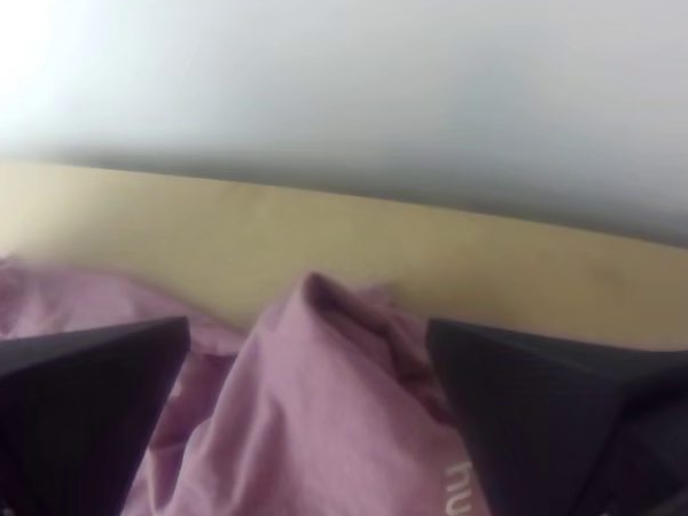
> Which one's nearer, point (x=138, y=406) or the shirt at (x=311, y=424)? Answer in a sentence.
In the depth comparison of point (x=138, y=406) and the shirt at (x=311, y=424), the closer one is point (x=138, y=406).
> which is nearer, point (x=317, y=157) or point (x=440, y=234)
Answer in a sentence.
Of point (x=317, y=157) and point (x=440, y=234), the shallower in depth is point (x=440, y=234).
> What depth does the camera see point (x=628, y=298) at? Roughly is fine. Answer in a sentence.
Relative to the camera, point (x=628, y=298) sits at a depth of 23cm.
